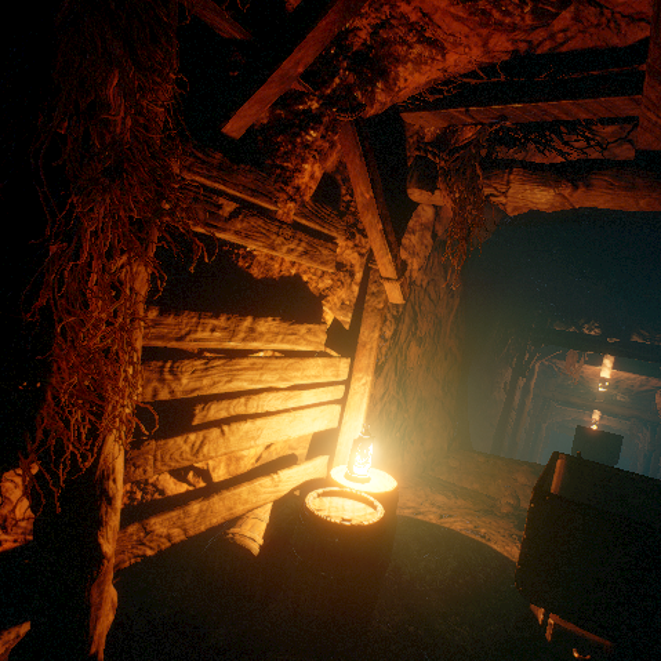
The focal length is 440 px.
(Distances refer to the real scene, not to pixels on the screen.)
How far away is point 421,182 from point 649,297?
8.17m

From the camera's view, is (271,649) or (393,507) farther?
(393,507)

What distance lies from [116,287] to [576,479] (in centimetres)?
415

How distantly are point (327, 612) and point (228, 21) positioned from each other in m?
3.56

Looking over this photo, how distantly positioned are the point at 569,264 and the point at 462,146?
6.40m

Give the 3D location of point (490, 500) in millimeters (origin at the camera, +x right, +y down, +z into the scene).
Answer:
(2465, 2608, 6498)

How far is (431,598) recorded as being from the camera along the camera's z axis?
3.97 meters

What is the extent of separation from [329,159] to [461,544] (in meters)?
4.24

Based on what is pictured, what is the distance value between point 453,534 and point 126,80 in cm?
524

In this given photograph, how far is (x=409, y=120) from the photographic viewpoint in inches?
148

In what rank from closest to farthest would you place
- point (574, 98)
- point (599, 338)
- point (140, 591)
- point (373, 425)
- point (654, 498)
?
point (574, 98) → point (140, 591) → point (654, 498) → point (373, 425) → point (599, 338)

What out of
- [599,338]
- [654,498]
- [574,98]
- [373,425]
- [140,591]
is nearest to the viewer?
[574,98]

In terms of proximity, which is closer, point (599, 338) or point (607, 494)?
point (607, 494)

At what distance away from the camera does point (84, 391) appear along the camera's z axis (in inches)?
71.5

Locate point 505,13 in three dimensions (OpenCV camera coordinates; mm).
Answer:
(996, -1787, 2518)

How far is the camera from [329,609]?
2910mm

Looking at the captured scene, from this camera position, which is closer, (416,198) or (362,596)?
(362,596)

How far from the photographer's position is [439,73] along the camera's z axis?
310 centimetres

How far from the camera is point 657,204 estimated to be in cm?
318

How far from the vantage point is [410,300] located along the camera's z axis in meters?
6.15

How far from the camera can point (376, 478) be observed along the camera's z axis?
3.94m

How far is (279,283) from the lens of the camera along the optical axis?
3.63 meters

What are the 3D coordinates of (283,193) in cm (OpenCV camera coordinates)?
(-32, -97, 322)
